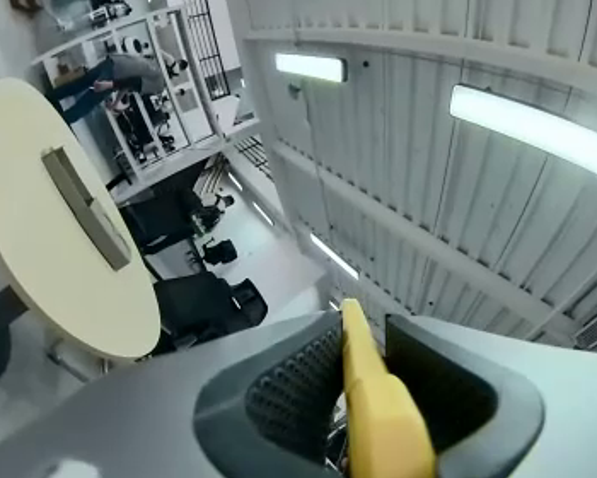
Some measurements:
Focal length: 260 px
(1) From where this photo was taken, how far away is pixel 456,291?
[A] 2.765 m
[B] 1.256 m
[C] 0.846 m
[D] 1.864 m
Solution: [A] 2.765 m
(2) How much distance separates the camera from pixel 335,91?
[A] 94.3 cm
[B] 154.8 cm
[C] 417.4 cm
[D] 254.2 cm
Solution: [D] 254.2 cm
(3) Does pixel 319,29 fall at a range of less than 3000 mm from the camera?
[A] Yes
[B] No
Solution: [A] Yes
